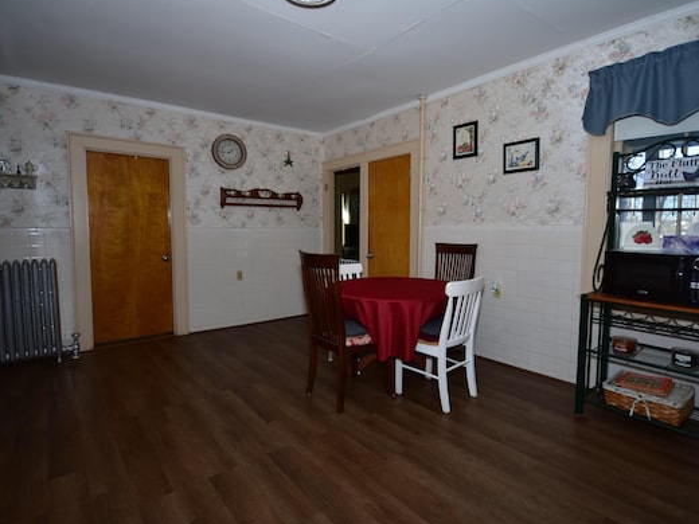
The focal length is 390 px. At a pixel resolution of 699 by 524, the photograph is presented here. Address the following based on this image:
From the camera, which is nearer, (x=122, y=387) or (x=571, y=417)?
(x=571, y=417)

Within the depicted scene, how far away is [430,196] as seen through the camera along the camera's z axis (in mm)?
3871

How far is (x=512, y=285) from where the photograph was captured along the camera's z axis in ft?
10.6

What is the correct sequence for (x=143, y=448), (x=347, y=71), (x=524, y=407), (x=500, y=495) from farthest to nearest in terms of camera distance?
(x=347, y=71)
(x=524, y=407)
(x=143, y=448)
(x=500, y=495)

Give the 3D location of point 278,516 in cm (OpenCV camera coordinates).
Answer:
(-30, 107, 166)

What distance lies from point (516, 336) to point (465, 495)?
1.78 metres

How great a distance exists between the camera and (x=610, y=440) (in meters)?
2.19

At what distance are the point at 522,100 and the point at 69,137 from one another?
4039 mm

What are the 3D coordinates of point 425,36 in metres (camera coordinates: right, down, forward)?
(0.53, -1.56, 2.64)

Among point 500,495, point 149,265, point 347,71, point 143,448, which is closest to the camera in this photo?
point 500,495

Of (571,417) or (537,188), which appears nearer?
(571,417)

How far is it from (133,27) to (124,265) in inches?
93.1

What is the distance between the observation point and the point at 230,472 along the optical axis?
1952 mm

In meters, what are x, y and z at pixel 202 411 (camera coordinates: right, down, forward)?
(-0.97, 0.99, 2.58)

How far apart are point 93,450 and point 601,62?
3983mm

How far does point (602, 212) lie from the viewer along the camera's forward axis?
266cm

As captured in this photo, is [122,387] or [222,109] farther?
[222,109]

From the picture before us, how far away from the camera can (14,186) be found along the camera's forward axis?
11.2 ft

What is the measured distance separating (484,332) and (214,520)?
2613 millimetres

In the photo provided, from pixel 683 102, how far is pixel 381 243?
9.42 ft

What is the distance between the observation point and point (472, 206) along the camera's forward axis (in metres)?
3.50

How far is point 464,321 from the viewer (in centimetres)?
263

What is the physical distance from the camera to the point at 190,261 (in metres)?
4.35
